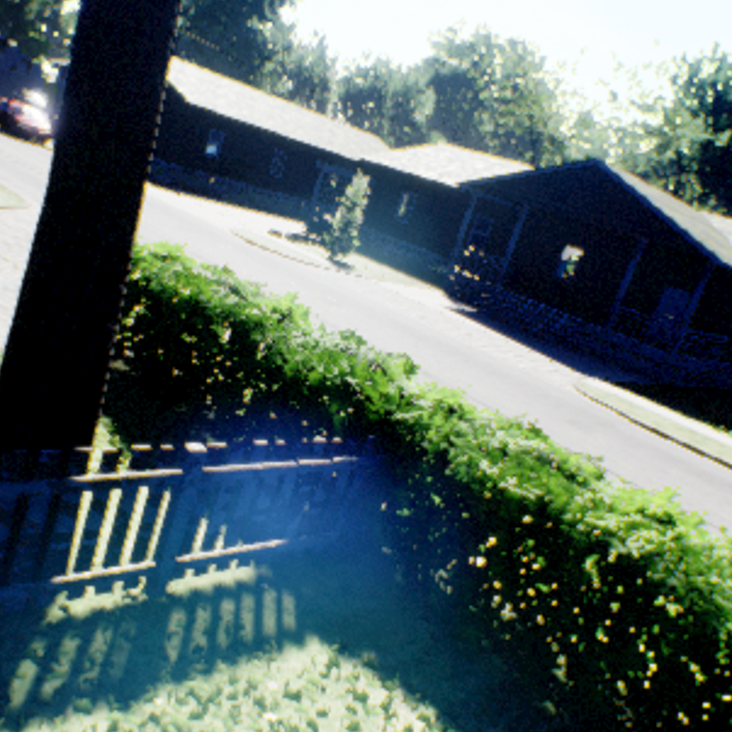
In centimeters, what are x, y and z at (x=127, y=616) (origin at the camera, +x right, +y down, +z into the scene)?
(-177, 185, 566)

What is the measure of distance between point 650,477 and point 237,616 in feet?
35.0

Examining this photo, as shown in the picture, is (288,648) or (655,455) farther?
(655,455)

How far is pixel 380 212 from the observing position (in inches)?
1678

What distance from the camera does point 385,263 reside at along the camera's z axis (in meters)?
38.2

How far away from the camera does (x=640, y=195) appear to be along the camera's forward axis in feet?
90.6

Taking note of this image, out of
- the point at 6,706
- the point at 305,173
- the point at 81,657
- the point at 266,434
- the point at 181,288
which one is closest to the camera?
the point at 6,706

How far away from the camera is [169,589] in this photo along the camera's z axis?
623 cm

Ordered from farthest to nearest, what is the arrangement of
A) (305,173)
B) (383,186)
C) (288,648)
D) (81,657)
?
(305,173)
(383,186)
(288,648)
(81,657)

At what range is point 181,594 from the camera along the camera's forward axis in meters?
6.12

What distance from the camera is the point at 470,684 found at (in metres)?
6.40

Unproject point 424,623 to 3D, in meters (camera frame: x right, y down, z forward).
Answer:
(0.52, 2.33, 7.07)

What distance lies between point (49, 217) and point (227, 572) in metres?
3.43

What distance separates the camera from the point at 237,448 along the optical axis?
618cm

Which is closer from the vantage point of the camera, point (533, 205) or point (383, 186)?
point (533, 205)

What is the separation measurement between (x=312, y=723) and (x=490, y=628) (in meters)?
2.51

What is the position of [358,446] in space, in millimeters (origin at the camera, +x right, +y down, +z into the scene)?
(-81, 755, 7326)

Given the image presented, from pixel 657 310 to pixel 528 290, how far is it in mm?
5969

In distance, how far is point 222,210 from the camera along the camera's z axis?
38032 mm

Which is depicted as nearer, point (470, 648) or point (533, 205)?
point (470, 648)

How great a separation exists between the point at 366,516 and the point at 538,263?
30.5 m

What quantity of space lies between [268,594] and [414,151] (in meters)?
40.2

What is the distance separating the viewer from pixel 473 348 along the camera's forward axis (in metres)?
22.1
